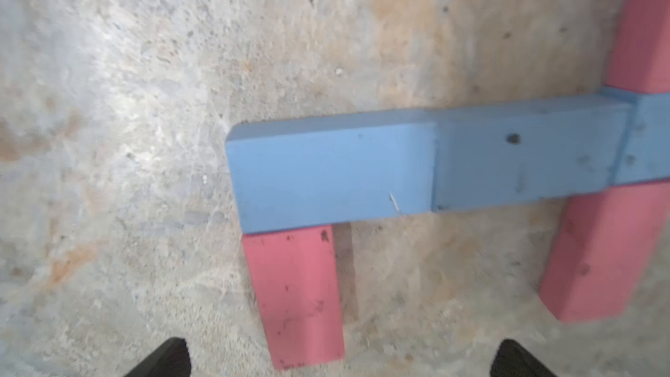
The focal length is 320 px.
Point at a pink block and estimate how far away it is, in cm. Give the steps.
Position in the image: (292, 256)
Opposite edges: (258, 303), (338, 293)
Apparent size = sqrt((338 - 258)^2 + (303 - 293)^2) = 81 px
Actual size: about 2.8 cm
Distance from the camera = focal length * actual size / apparent size = 320 * 2.8 / 81 = 11.1 cm
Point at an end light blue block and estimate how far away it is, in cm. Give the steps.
Position in the image: (323, 170)
Opposite edges: (231, 180), (434, 160)
Apparent size = sqrt((434 - 231)^2 + (180 - 160)^2) = 204 px
Actual size: about 6.0 cm
Distance from the camera = focal length * actual size / apparent size = 320 * 6.0 / 204 = 9.4 cm
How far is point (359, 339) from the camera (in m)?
0.146
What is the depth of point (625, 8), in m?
0.096
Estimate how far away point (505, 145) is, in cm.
9.7
